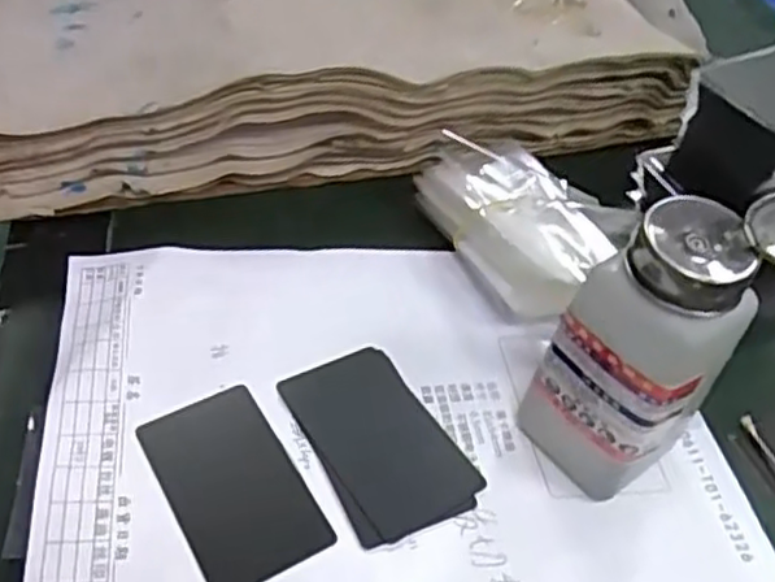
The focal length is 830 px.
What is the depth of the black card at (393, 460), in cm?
37.1
